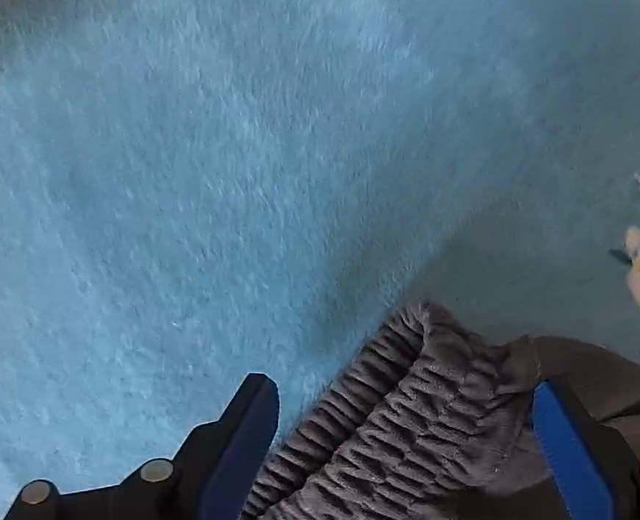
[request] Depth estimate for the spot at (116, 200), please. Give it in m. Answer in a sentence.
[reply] The spot at (116, 200) lies at roughly 0.139 metres from the camera.
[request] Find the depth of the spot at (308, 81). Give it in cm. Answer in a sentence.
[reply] The spot at (308, 81) is at a depth of 15.8 centimetres.
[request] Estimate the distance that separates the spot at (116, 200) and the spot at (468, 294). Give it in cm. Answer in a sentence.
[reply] The 3D distance between the spot at (116, 200) and the spot at (468, 294) comes to 12.7 centimetres.
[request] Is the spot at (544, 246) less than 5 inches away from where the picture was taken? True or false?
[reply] False
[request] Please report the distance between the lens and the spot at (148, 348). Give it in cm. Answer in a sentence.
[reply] The spot at (148, 348) sits 13.3 centimetres from the camera.
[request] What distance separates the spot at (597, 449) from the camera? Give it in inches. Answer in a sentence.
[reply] The depth of the spot at (597, 449) is 2.7 inches.
